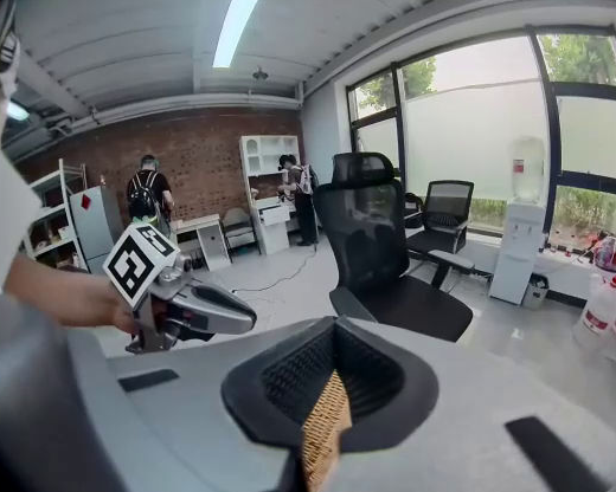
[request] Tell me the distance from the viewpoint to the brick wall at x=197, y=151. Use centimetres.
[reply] Approximately 256.0 centimetres.
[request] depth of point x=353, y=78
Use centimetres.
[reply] Approximately 198.7 centimetres.
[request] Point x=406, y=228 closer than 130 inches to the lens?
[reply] Yes.
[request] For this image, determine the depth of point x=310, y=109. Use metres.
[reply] Approximately 2.830 metres.
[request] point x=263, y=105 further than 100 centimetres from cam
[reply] Yes.
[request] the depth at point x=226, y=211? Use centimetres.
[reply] Approximately 307.2 centimetres.
